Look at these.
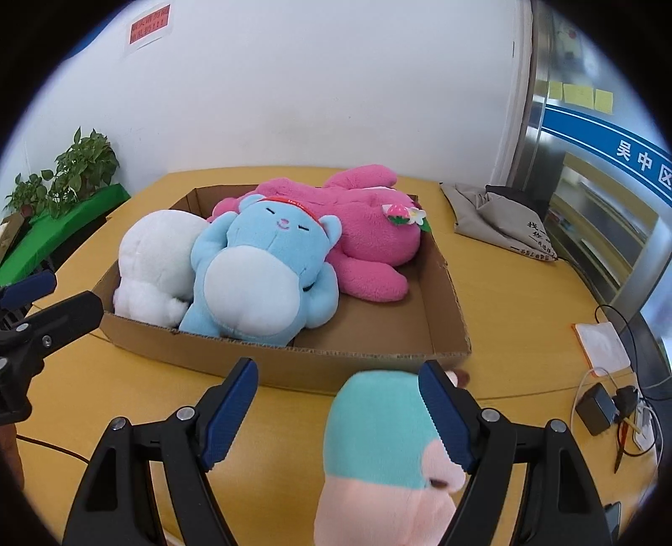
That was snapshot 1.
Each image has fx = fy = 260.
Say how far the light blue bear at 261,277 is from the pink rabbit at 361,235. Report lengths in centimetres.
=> 16.0
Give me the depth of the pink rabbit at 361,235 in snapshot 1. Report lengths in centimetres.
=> 34.1
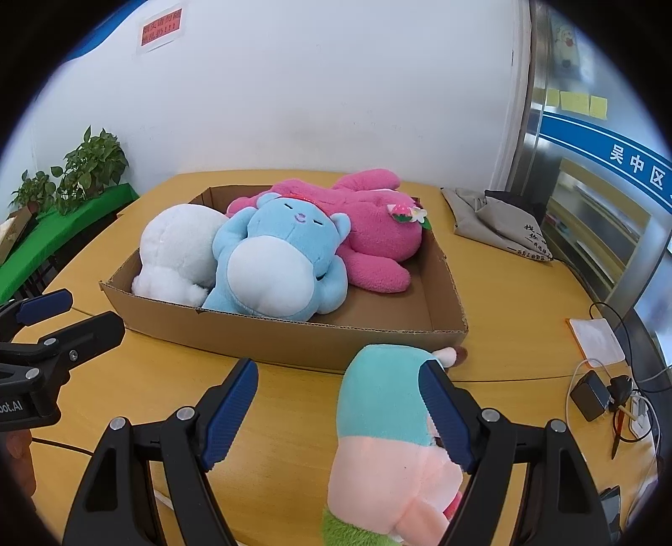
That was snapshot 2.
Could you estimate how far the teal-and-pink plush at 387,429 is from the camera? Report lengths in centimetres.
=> 15.9
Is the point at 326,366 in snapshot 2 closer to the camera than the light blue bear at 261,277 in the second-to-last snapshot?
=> no
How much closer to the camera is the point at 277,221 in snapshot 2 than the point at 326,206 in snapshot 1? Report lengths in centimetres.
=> 7.3
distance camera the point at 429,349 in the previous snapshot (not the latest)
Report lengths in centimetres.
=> 29.8
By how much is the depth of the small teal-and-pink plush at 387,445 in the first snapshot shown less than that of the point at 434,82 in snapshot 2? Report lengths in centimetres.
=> 47.1
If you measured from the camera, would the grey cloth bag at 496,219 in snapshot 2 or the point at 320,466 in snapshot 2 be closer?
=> point at 320,466 in snapshot 2
